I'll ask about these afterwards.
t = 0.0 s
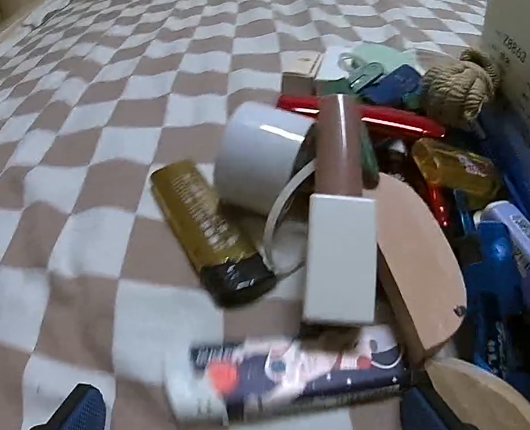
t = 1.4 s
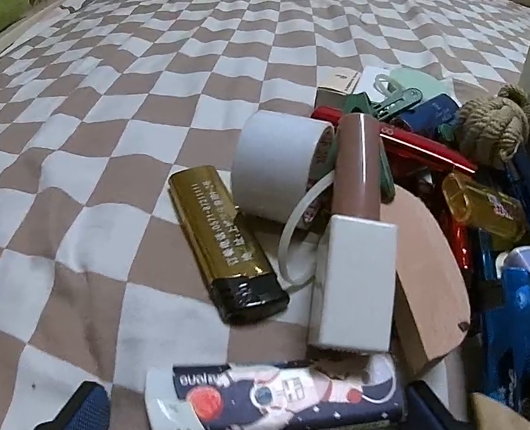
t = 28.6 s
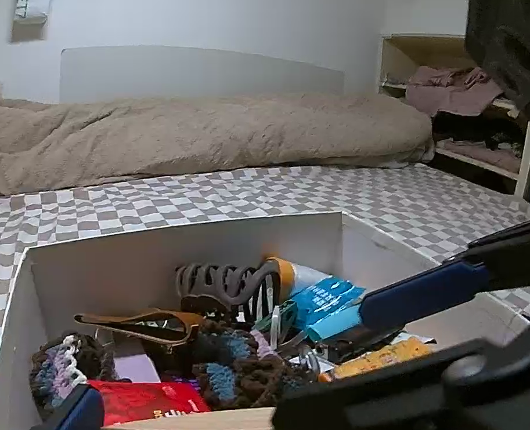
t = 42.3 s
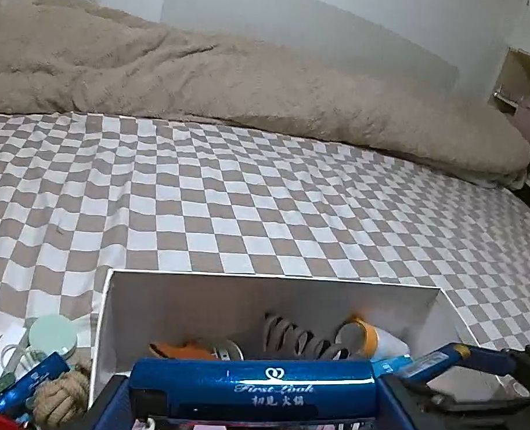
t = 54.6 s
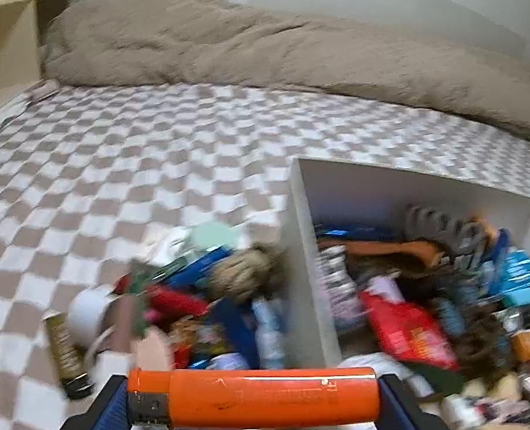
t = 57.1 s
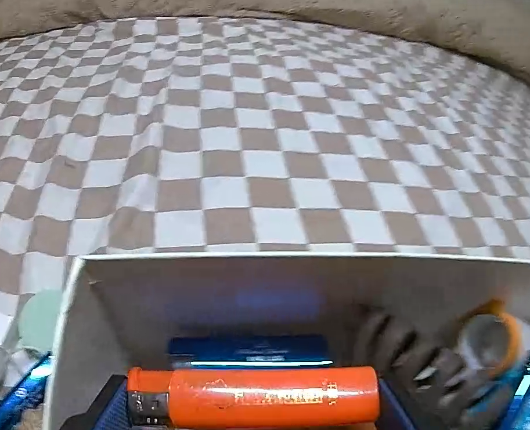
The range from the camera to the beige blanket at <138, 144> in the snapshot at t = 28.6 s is 36.1 inches.
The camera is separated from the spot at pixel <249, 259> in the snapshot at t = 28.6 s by 13.2 inches.
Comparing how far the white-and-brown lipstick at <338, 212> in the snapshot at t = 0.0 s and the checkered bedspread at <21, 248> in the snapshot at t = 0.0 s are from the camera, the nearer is the white-and-brown lipstick.
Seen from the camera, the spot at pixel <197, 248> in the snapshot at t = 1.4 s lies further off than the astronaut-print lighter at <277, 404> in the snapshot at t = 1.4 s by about 1.8 inches.
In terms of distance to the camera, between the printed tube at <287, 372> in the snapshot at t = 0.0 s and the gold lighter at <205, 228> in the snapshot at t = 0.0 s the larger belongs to the gold lighter.
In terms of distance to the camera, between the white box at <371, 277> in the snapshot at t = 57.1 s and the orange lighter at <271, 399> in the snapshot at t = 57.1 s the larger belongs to the white box.
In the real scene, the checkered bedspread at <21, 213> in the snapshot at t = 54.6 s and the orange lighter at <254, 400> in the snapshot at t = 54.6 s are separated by 16.1 inches, point to point.
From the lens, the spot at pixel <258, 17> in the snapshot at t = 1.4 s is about 14.3 inches away.
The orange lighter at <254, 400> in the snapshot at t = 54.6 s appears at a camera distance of 3.8 inches.
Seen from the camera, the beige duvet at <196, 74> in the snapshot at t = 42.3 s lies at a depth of 33.2 inches.
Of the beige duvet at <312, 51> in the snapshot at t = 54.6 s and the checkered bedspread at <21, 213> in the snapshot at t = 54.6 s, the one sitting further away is the beige duvet.
